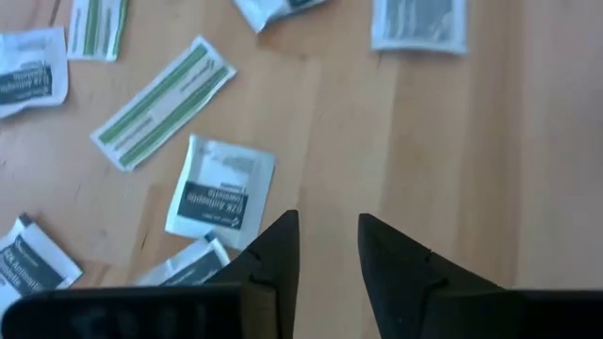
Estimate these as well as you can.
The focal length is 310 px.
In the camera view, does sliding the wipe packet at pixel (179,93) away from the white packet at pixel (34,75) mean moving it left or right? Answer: right
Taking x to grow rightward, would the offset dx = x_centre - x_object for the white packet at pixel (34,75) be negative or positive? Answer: positive
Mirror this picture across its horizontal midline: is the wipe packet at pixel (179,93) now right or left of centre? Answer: left
